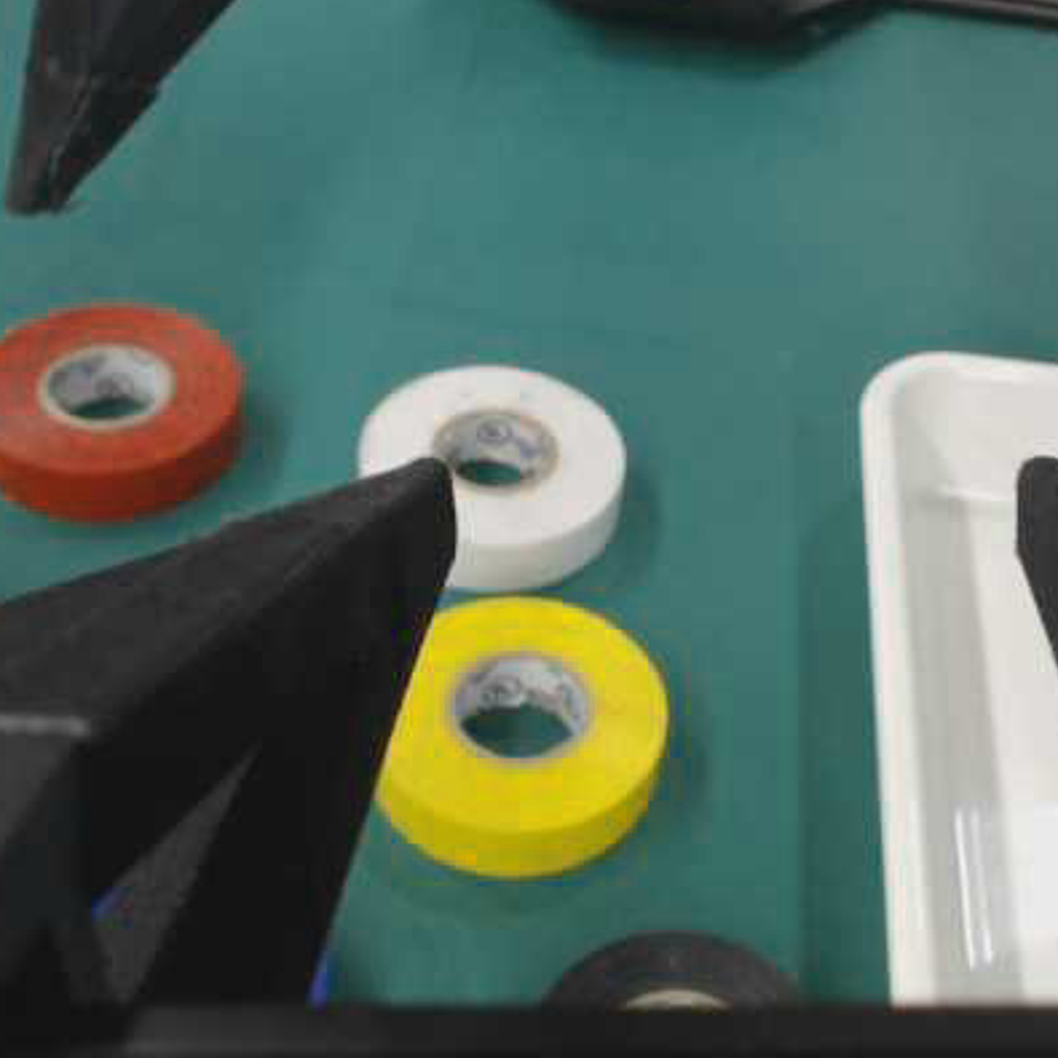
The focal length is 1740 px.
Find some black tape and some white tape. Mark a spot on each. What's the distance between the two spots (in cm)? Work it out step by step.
Black tape: at (654, 970), depth: about 38.1 cm
White tape: at (537, 454), depth: about 50.3 cm
Offset across the image: about 12.0 cm
Depth offset = 50.3 - 38.1 = 12.2 cm
Total distance = sqrt(offset across the image^2 + depth offset^2) = sqrt(12.0^2 + 12.2^2) = 17.1 cm
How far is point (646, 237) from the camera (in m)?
0.611
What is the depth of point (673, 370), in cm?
55.9
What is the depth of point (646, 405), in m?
0.544
